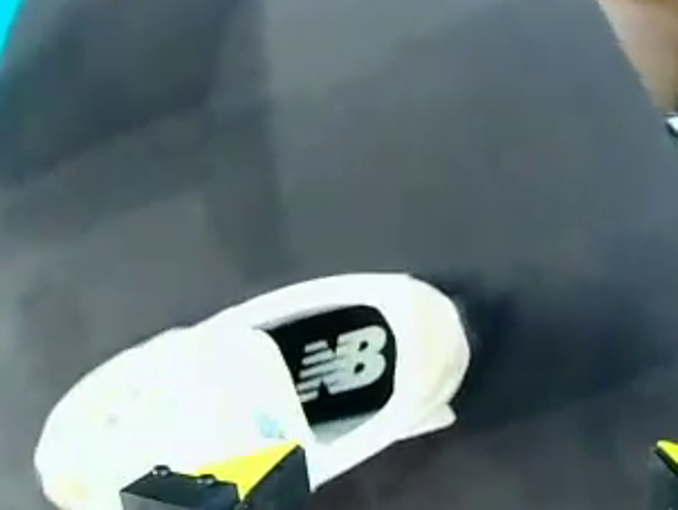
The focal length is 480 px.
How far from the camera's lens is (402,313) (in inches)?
7.39

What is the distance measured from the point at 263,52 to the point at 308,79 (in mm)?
53

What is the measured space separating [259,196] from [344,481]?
0.19m

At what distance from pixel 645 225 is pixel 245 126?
0.30 meters

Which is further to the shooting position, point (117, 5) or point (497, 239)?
point (117, 5)

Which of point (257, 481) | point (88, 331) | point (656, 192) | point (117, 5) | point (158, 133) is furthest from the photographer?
point (117, 5)

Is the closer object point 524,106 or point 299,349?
point 299,349

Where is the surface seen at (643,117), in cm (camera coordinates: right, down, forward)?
(23.2, -11.3, 30.8)

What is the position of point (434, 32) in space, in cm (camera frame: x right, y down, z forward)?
(6.8, -18.1, 35.2)

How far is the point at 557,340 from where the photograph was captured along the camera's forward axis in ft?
0.90

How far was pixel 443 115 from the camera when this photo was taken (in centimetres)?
32.8

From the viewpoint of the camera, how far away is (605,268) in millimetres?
281

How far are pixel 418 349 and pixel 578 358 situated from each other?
0.16 meters

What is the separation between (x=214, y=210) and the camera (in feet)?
1.08

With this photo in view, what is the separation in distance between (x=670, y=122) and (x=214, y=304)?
900 mm

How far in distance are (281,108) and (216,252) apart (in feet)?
0.38

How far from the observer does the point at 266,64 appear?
36.2 cm

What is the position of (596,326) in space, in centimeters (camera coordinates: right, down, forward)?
(16.4, 4.7, 27.1)

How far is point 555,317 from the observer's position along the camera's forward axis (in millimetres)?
277

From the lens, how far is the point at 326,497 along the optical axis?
10.59 inches

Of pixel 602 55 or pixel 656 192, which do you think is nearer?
pixel 656 192

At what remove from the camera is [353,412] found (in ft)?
0.80

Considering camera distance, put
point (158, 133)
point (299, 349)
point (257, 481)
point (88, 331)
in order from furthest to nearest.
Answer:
point (158, 133) > point (88, 331) > point (299, 349) > point (257, 481)
